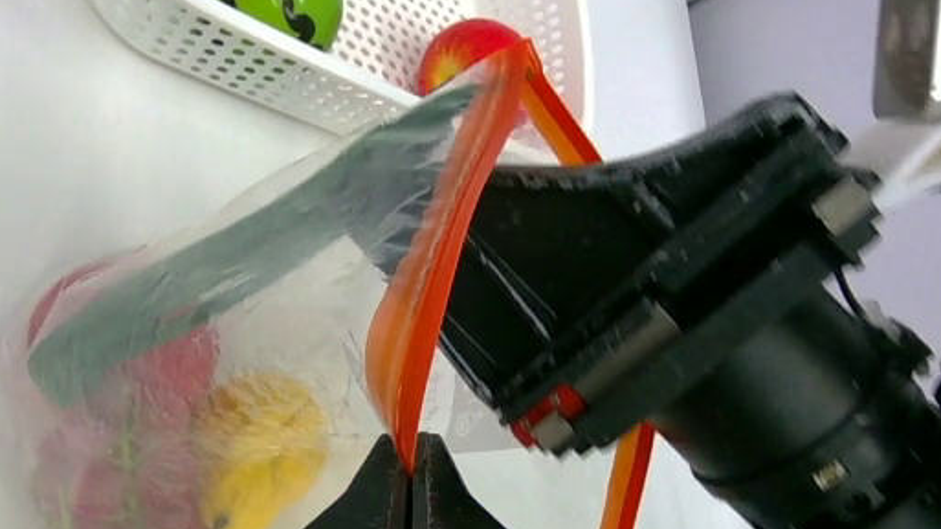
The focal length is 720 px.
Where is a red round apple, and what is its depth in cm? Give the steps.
Pixel: (472, 39)
Edge pixels: (418, 71), (499, 24)
Size in the image = sqrt((499 - 418)**2 + (71 - 24)**2) = 94 px
Real size ~ 6.1 cm
Distance = focal length * real size / size in the image = 720 * 6.1 / 94 = 46.7 cm
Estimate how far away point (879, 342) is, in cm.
17.7
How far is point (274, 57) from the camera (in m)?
0.36
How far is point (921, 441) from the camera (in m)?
0.17
